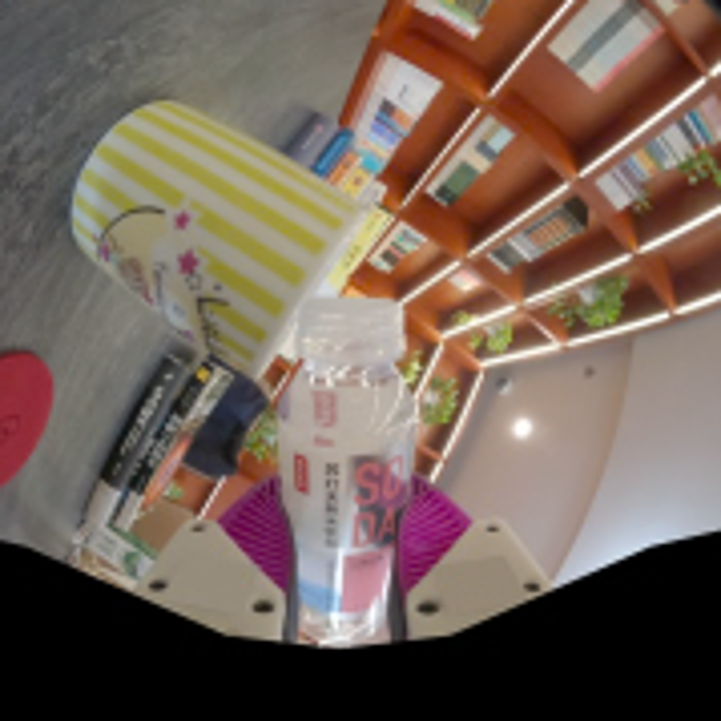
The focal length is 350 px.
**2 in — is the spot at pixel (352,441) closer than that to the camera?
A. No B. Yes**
A

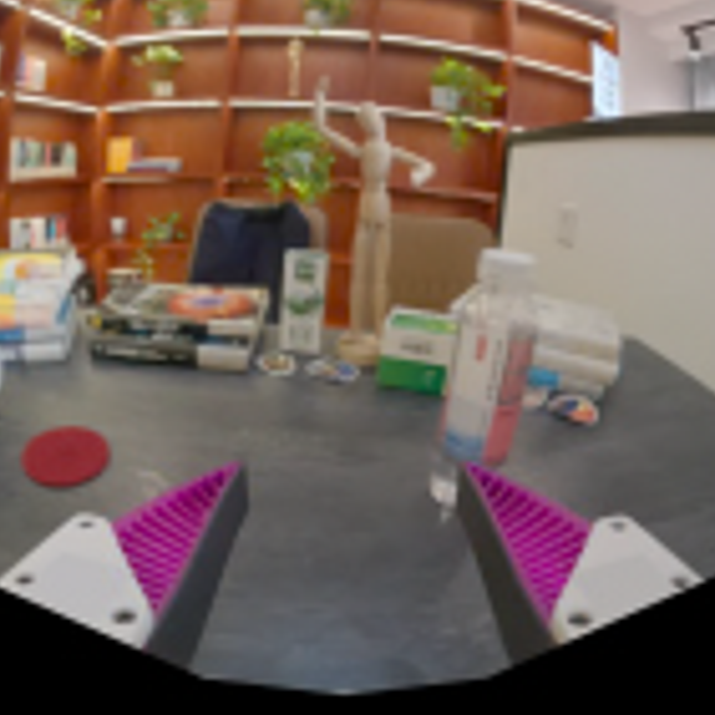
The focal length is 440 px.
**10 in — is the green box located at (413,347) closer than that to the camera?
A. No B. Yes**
A

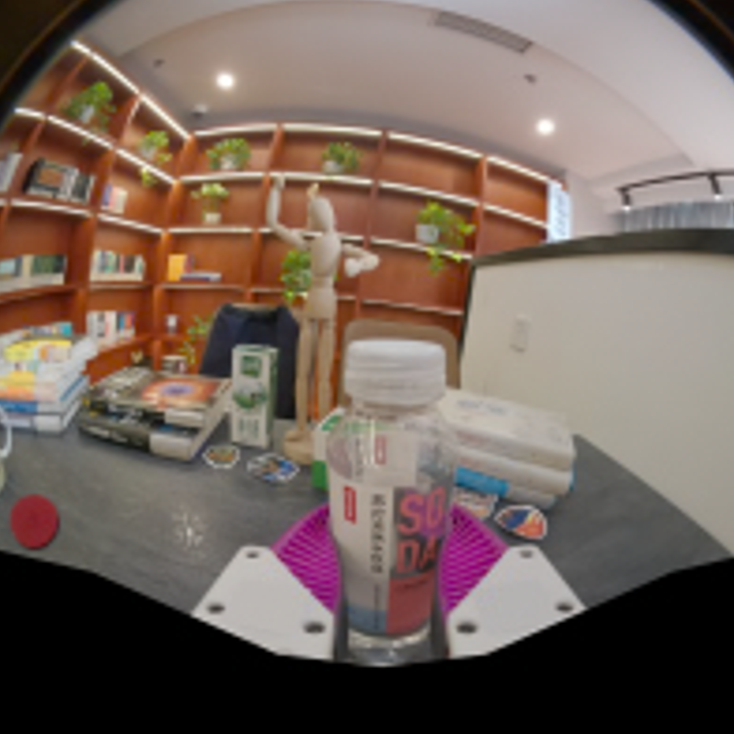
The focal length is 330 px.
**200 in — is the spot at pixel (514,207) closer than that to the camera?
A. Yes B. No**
A

